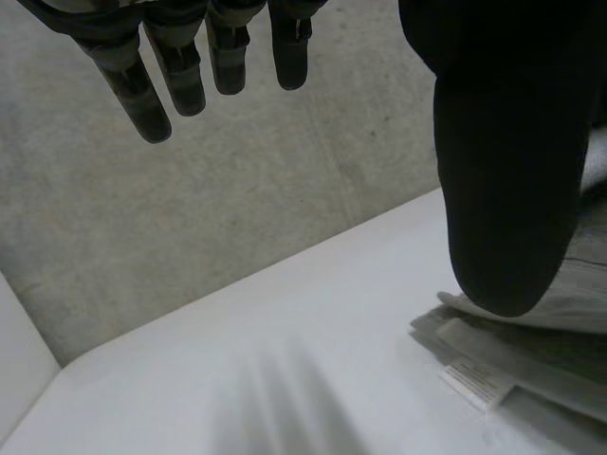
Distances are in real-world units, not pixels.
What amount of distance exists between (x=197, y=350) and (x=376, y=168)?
461mm

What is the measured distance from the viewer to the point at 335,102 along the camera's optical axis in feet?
2.256

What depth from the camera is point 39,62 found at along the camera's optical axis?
0.561 metres

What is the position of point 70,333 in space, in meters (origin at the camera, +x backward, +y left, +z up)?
(-0.620, 0.392, -0.172)

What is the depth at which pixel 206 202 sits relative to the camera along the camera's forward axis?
650mm

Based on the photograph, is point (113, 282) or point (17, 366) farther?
point (113, 282)

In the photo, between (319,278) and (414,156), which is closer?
(319,278)

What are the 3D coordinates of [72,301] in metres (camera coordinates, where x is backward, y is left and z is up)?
(-0.615, 0.386, -0.119)

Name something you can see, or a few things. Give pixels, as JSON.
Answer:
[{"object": "folded cloth", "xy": [541, 355]}, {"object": "white label", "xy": [479, 382]}]

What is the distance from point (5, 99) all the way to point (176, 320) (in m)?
0.426

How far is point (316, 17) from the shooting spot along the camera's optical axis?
659 mm

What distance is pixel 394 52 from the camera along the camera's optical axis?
2.315ft

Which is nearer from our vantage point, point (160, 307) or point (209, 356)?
point (209, 356)

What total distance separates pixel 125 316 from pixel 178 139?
1.037 ft

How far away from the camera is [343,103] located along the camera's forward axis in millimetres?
692

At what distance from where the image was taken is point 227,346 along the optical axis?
465 mm

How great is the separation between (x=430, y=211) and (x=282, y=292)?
293 millimetres

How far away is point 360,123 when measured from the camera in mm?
706
